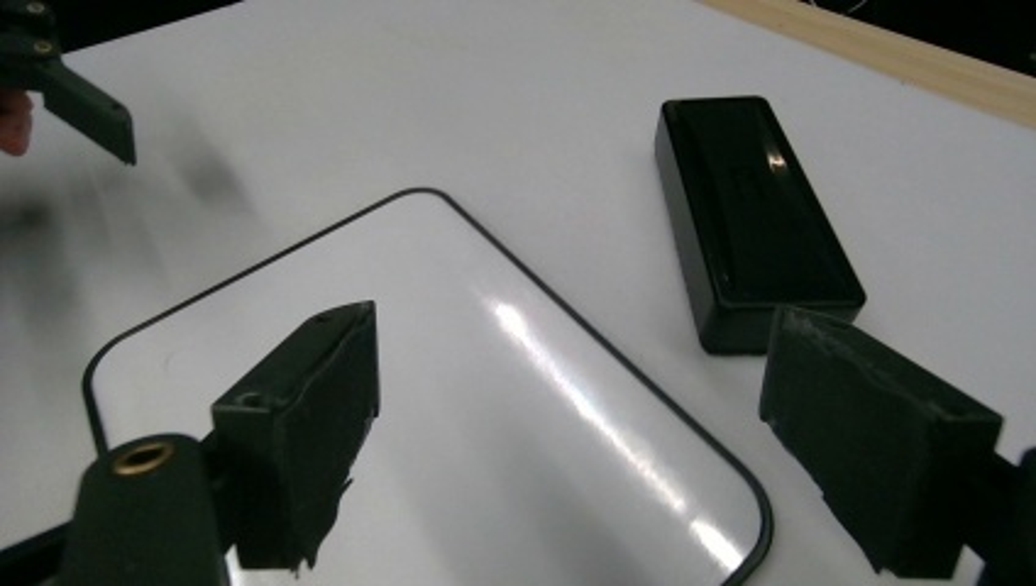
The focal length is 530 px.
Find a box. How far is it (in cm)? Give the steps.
Position in the image: (751, 220)
Opposite edges: (675, 242), (811, 189)
Apparent span = √((811 - 675)² + (242 - 189)²) = 146 px
True span ≈ 5.3 cm
Distance = focal length × true span / apparent span = 530 × 5.3 / 146 = 19.2 cm
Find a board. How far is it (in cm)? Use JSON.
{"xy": [428, 367], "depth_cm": 19.2}
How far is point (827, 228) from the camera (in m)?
0.189
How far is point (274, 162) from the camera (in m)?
0.284
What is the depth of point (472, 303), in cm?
20.9
